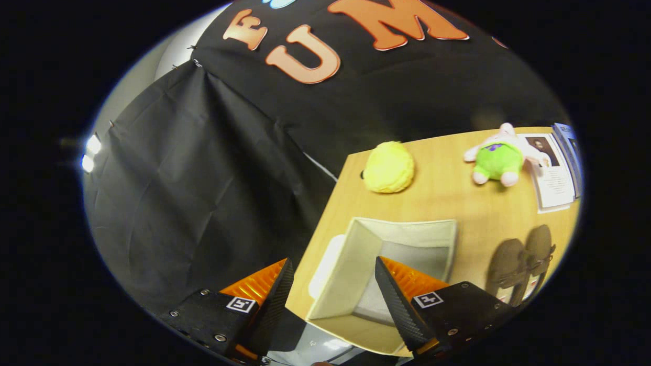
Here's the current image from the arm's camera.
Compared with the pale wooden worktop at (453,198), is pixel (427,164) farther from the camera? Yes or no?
Yes.
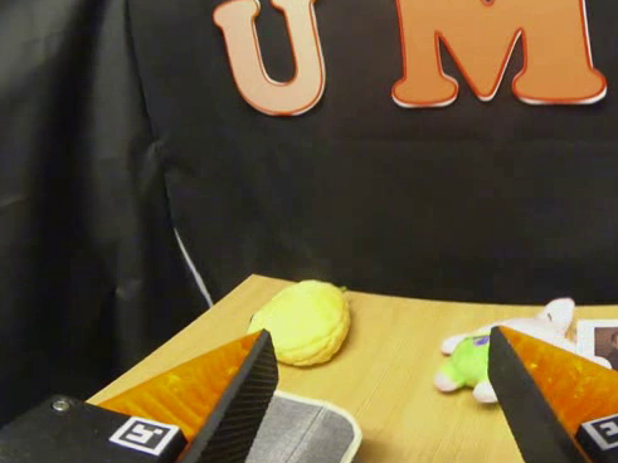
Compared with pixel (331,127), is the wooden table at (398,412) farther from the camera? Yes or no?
No.
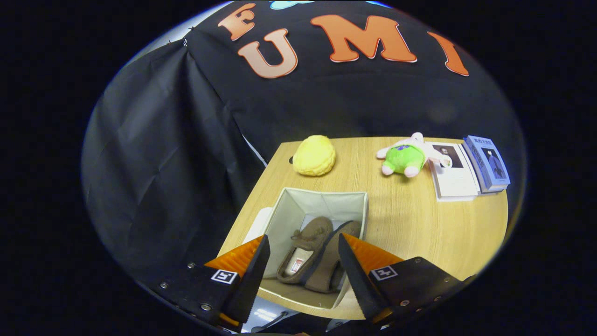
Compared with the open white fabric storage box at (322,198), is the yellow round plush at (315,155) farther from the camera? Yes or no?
Yes.
